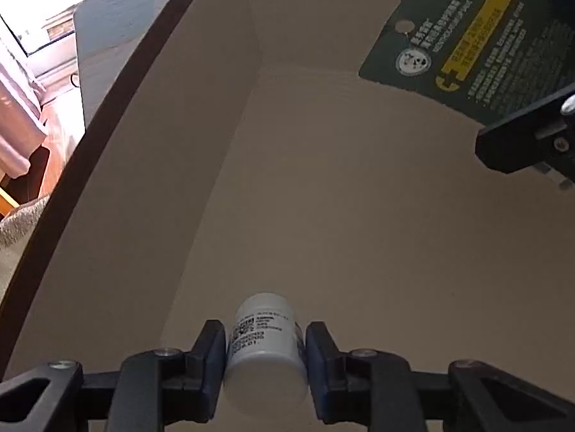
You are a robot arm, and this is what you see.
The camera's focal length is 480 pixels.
> I'm curious how wide the small white bottle at x=264, y=378 is. Give it in centimetres.
The small white bottle at x=264, y=378 is roughly 2.0 centimeters across.
> Tell me the distance between the camera and the small white bottle at x=264, y=378. Give it in centimetres.
From the lens, the small white bottle at x=264, y=378 is about 12.2 centimeters away.
